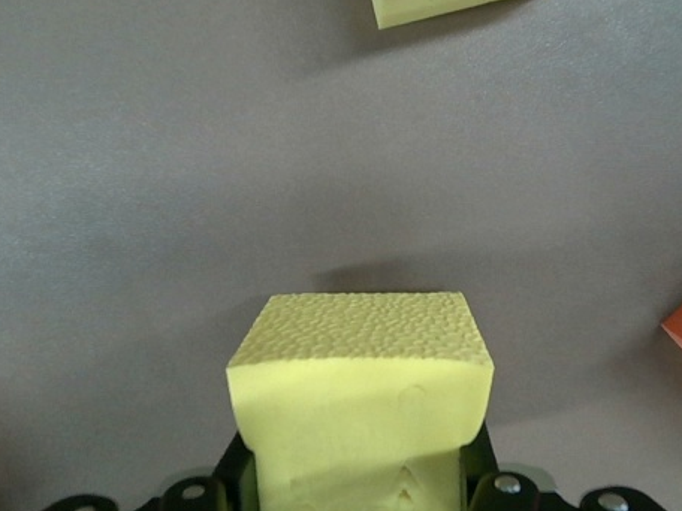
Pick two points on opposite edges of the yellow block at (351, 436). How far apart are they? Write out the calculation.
Actual size ≈ 5.3 cm
Opposite edges: (243, 436), (474, 436)
Size in pixels = 474 - 243 = 231 px
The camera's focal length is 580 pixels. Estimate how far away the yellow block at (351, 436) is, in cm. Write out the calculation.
Distance = focal length × actual size / size in pixels = 580 × 5.3 / 231 = 13.3 cm
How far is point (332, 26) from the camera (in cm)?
19.1
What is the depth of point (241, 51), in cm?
19.1
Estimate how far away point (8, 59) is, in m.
0.189
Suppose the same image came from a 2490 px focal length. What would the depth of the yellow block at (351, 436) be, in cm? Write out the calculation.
Distance = focal length × actual size / size in pixels = 2490 × 5.3 / 231 = 57.1 cm
